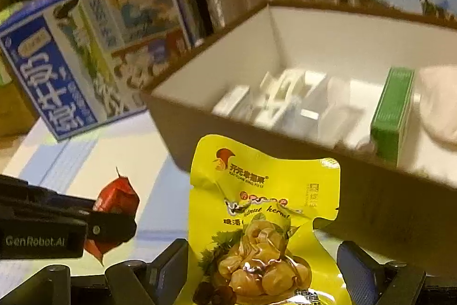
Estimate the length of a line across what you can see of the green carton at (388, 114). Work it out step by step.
Real size ≈ 3.1 cm
Opposite edges: (374, 112), (404, 118)
Size in pixels = √((404 - 374)² + (118 - 112)²) = 31 px
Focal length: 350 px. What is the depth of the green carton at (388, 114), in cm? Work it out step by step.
Distance from the camera = focal length × real size / size in pixels = 350 × 3.1 / 31 = 35.0 cm
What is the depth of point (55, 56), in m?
0.430
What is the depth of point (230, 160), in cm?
16.8
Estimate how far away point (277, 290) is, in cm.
12.7
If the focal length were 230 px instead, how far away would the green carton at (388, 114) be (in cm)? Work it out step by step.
Distance from the camera = focal length × real size / size in pixels = 230 × 3.1 / 31 = 23.0 cm
